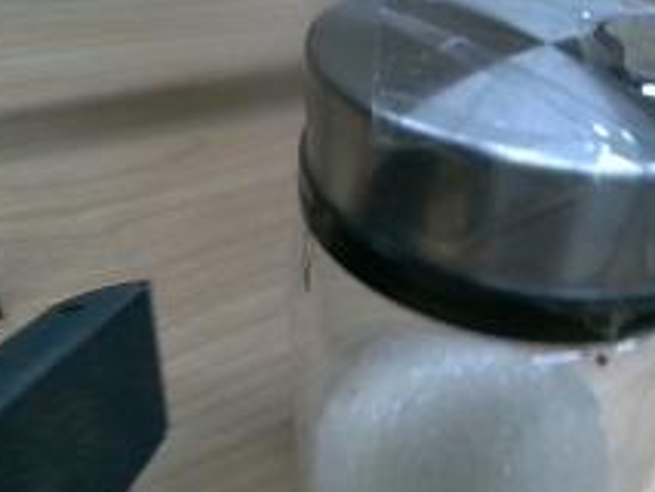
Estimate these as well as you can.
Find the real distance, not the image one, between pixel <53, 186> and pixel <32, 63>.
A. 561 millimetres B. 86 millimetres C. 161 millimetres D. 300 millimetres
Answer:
B. 86 millimetres
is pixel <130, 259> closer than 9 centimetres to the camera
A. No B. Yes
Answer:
A. No
